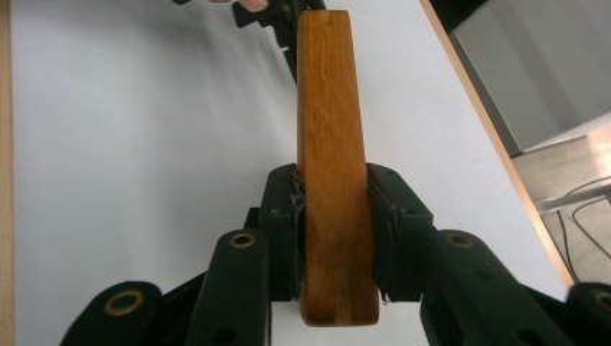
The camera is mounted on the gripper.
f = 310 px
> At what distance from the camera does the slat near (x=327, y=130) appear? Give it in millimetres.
107 mm
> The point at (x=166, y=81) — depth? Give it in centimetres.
25.9 cm
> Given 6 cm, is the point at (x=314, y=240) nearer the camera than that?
no
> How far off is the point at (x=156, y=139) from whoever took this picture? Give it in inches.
9.4 in
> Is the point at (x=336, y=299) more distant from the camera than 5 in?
no
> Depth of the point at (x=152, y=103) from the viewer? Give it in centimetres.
24.7 cm
